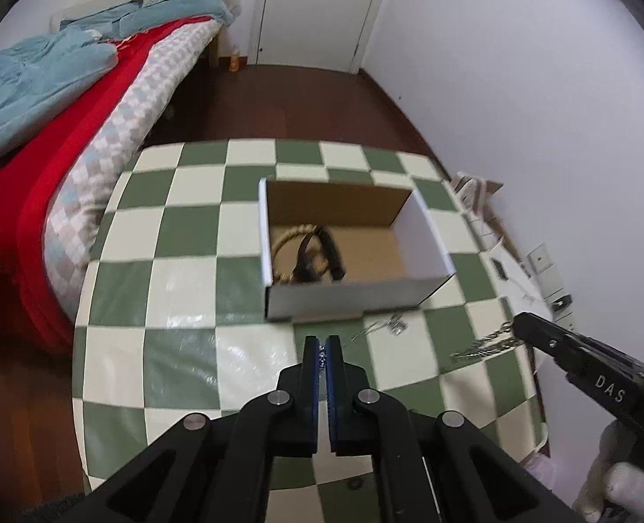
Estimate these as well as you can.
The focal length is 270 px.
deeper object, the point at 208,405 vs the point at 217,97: the point at 217,97
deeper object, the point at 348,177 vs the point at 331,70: the point at 331,70
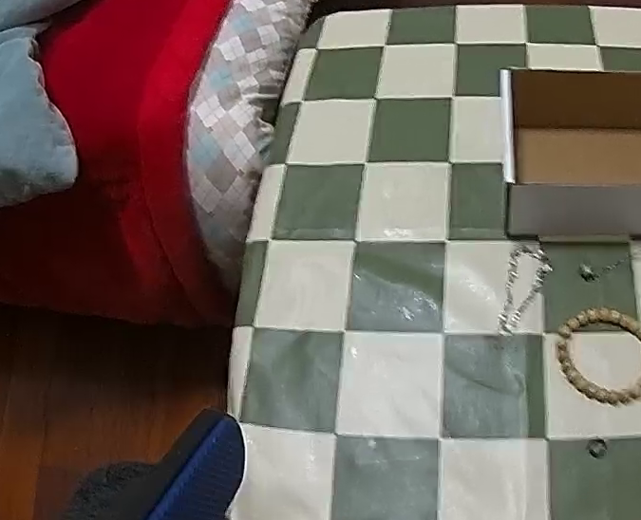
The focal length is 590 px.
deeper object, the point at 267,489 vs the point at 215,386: the point at 215,386
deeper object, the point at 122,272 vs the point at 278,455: the point at 122,272
